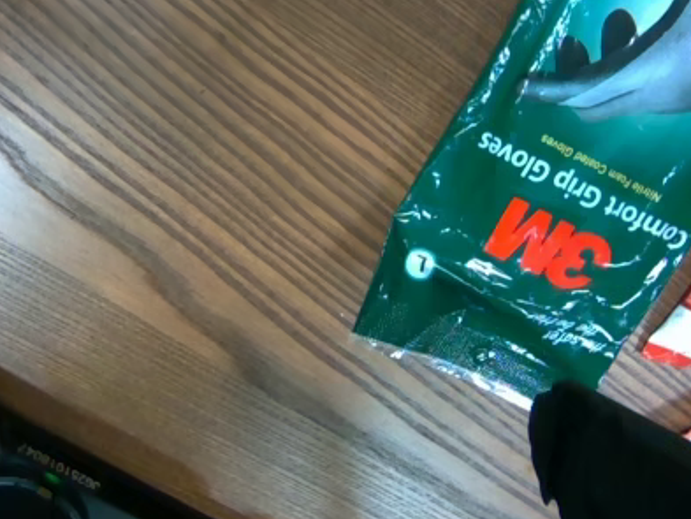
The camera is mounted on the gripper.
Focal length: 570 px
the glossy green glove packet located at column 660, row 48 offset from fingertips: Right 16.4 centimeters, up 2.9 centimeters, forward 17.3 centimeters.
